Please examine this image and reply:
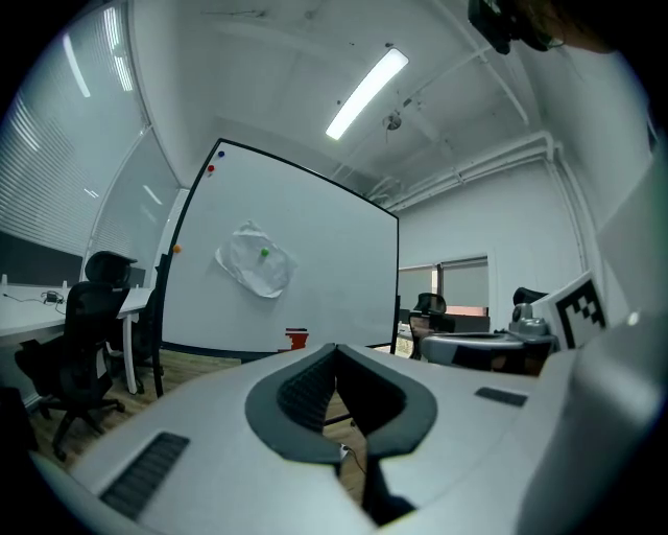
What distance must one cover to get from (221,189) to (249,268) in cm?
35.5

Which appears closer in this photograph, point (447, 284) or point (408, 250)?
point (447, 284)

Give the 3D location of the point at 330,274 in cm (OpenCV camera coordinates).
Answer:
(-1.8, 3.3, 75.8)

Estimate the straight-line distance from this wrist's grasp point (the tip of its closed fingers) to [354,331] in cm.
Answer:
75.2

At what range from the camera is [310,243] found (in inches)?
28.37

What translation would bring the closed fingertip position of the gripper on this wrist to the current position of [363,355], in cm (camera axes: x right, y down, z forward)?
(1.1, 0.2, -2.0)

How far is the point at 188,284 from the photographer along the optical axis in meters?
0.45

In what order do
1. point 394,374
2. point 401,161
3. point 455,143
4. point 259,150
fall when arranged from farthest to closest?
point 401,161, point 455,143, point 259,150, point 394,374

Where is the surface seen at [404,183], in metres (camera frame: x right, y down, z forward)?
(1.343, -1.608, 2.658)

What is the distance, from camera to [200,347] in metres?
0.44

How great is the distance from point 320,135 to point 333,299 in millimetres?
2902

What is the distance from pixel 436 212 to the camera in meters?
2.48

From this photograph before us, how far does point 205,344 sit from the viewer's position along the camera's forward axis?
45.2 cm

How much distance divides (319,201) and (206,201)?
1.706ft

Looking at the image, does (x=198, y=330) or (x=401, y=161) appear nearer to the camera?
(x=198, y=330)

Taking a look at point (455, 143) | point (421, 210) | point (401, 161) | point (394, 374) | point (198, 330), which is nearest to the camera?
point (394, 374)

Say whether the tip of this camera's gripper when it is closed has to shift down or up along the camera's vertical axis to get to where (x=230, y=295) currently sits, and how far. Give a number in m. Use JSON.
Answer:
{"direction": "down", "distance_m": 0.051}

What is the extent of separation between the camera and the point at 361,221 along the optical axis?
2.978 ft

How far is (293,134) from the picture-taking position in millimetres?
2265

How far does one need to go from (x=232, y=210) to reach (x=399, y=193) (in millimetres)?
3002

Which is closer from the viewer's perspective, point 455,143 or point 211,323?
point 211,323

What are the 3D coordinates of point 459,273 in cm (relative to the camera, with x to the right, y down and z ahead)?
(192.5, 8.9, 204.3)

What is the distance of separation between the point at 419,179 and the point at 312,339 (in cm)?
306.4

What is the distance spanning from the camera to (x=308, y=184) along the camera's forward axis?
2.450ft

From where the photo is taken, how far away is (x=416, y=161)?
2335 mm

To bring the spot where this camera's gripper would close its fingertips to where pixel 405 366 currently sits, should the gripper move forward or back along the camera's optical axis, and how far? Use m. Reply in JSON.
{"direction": "back", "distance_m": 0.040}

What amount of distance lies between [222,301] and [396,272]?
986 mm
